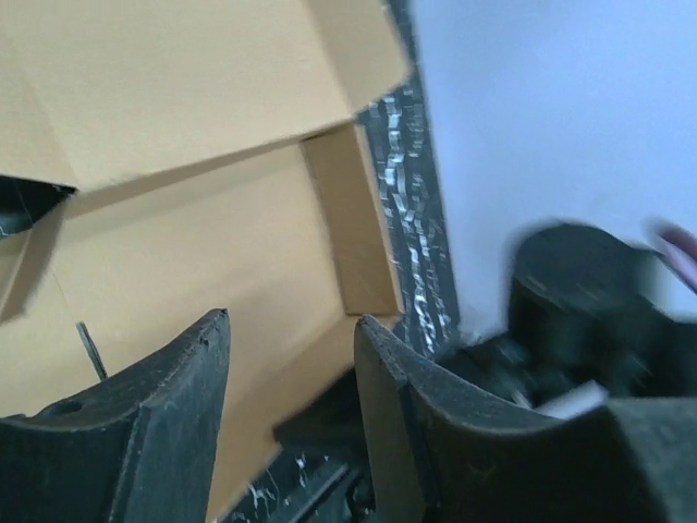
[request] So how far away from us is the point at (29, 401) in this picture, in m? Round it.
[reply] The point at (29, 401) sits about 0.24 m away.
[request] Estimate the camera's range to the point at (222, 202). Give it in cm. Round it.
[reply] It's about 36 cm away.
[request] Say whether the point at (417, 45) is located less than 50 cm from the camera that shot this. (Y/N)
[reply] N
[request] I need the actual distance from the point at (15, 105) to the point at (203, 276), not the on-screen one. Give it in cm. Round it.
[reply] I'd say 17 cm.
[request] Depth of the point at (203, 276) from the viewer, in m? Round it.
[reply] About 0.34 m.
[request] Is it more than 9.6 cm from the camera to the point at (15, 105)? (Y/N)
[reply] Y
